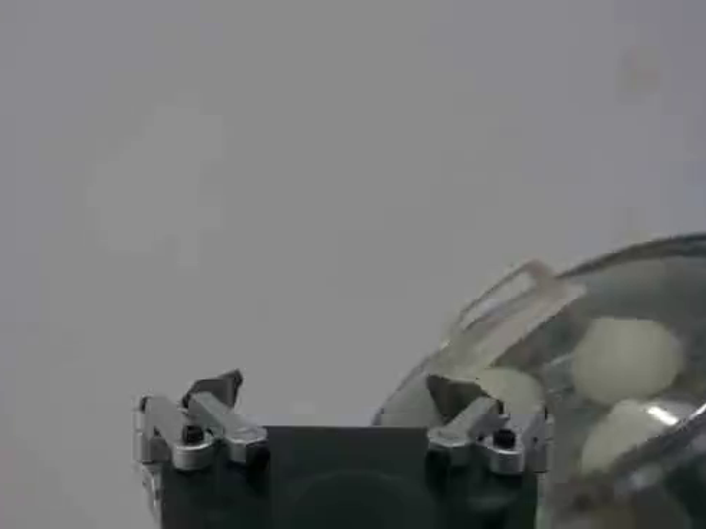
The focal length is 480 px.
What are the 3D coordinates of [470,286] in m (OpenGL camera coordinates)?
(0.156, -0.030, -0.654)

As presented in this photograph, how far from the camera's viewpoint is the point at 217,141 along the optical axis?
60.1cm

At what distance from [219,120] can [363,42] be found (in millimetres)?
213

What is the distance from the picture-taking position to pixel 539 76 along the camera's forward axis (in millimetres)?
658

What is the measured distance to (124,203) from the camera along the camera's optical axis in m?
0.58

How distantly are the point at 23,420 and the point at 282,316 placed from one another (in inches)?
14.02

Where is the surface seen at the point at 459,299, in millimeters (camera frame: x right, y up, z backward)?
(141, -47, -653)

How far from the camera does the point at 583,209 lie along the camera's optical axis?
2.192 ft

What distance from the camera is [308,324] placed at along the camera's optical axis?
24.58 inches

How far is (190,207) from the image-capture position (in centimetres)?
59.9

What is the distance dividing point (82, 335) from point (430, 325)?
456mm

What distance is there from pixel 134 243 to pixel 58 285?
11.0cm

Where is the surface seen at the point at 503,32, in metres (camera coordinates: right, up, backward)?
(0.199, 0.310, -0.649)

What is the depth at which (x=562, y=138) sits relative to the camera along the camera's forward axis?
2.178 feet

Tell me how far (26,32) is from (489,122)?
0.60 m

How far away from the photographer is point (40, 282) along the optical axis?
1.872 feet

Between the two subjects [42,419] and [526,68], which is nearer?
[42,419]

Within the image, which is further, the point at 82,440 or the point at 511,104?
the point at 511,104

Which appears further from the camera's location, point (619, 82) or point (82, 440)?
point (619, 82)

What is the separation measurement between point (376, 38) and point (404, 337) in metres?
0.40

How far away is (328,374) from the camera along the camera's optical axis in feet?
2.06
